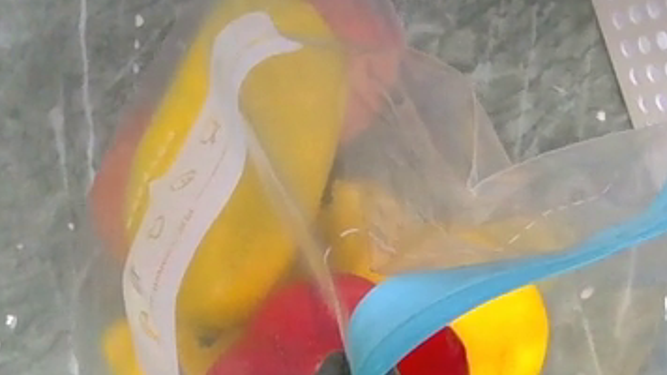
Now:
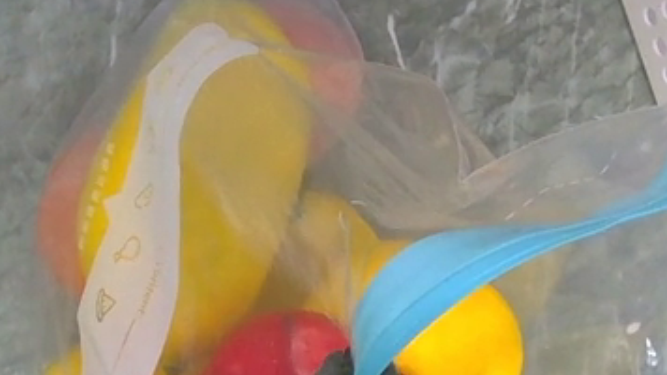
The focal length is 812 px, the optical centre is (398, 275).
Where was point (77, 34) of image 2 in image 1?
out of view
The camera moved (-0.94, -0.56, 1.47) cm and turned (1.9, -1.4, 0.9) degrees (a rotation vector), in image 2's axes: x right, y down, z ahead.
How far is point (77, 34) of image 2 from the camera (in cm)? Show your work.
In image 1: out of view, so can't triangulate
Depth by eye ≈ 33.7 cm
